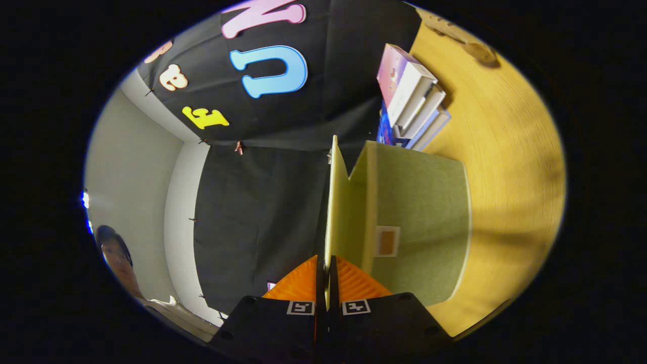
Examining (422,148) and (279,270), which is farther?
(279,270)

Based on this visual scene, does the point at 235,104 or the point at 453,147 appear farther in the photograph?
the point at 235,104

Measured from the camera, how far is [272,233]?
1.021 meters

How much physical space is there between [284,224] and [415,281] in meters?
0.976

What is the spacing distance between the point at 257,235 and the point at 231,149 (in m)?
0.856

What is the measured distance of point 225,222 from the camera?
3.527ft

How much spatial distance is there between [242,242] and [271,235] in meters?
0.259

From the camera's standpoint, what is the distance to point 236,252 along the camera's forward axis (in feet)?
3.309

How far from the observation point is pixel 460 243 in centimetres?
15.5

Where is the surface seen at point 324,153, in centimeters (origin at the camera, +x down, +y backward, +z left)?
(-26.5, -108.9, 2.5)

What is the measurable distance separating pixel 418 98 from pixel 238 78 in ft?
2.387

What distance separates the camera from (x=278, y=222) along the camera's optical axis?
103.3 cm

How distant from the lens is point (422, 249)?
6.02 inches

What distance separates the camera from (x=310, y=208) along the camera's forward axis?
3.371ft

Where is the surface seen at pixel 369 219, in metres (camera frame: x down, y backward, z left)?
(0.036, -0.165, -0.043)

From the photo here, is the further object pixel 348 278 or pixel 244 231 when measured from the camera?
pixel 244 231

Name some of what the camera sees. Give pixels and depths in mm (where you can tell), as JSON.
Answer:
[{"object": "box", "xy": [425, 223], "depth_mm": 163}, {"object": "wooden table", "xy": [510, 167]}, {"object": "lid", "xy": [334, 202]}]

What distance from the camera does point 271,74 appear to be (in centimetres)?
48.7
